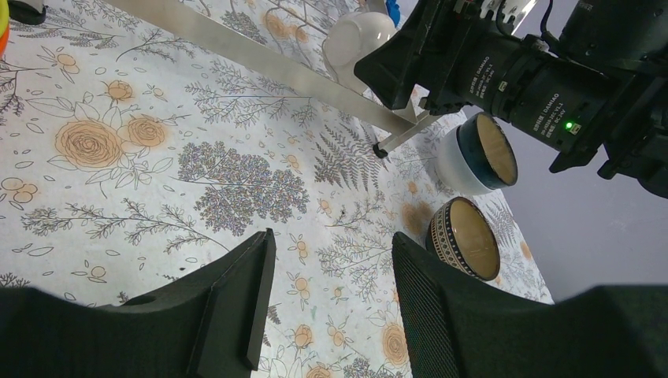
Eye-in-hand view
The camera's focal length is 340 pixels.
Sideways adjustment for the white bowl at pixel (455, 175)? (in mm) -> right: 187 millimeters
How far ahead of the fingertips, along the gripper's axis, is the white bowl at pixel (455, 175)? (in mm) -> ~274 millimeters
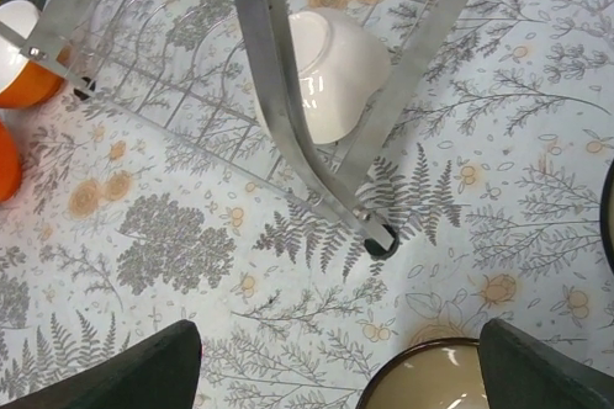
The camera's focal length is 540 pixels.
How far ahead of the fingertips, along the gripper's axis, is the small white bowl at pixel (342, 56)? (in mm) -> ~220 millimeters
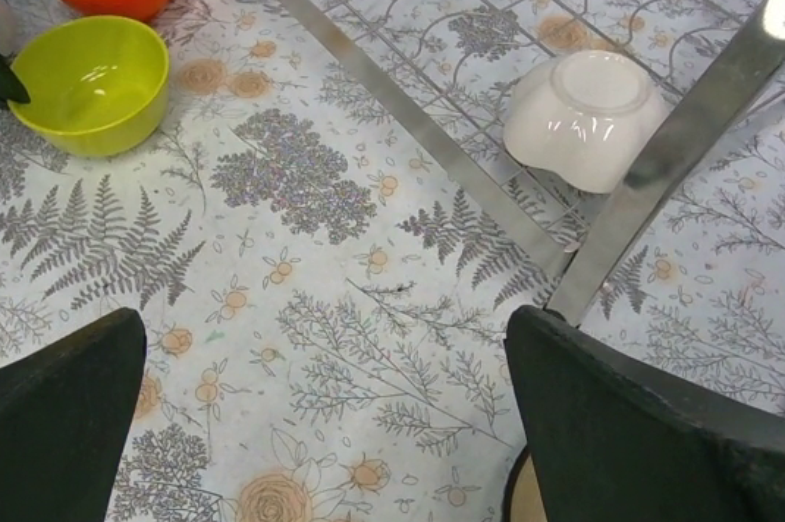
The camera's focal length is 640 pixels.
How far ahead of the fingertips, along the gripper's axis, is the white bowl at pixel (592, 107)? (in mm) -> ~200 millimeters
